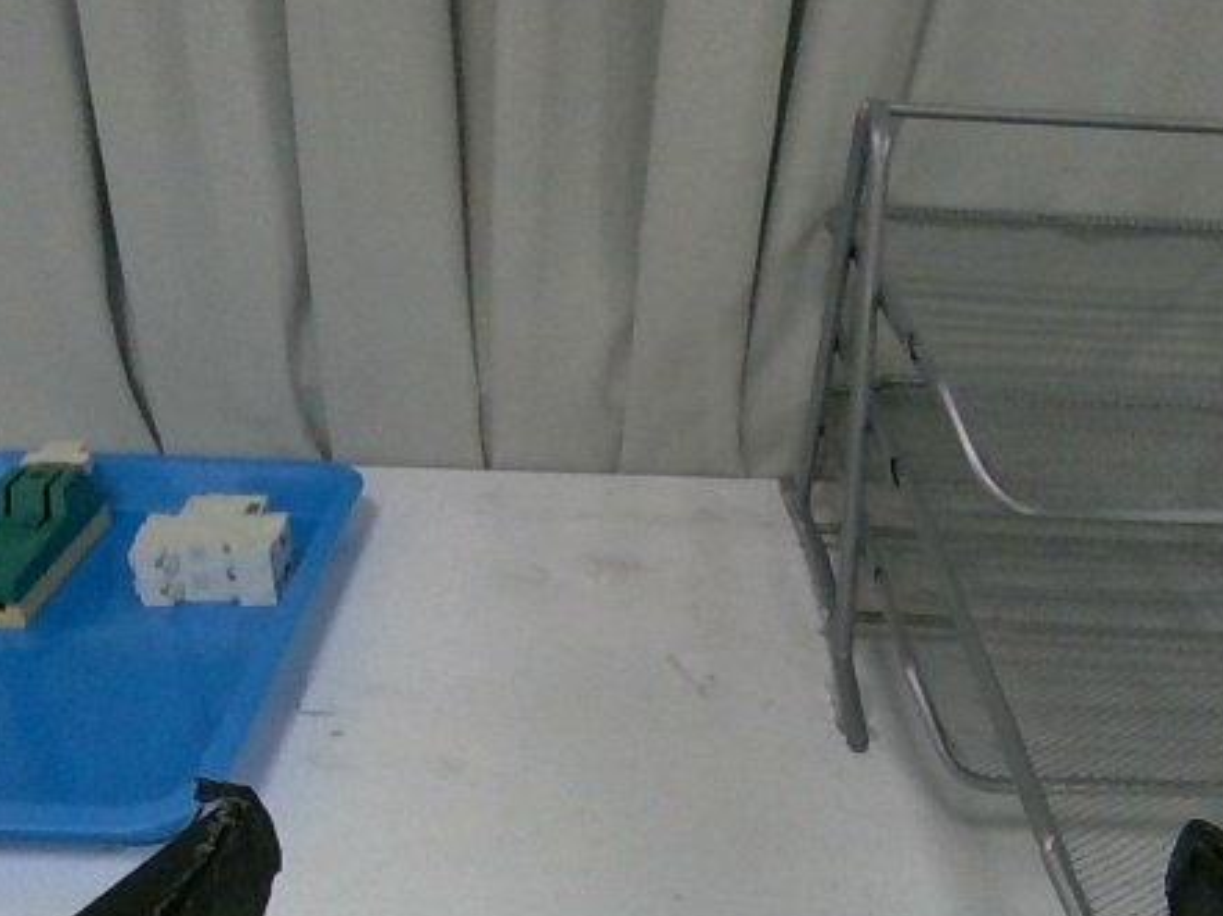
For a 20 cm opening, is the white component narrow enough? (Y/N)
Y
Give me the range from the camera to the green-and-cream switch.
About 60.6 cm
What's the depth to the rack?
About 52.1 cm
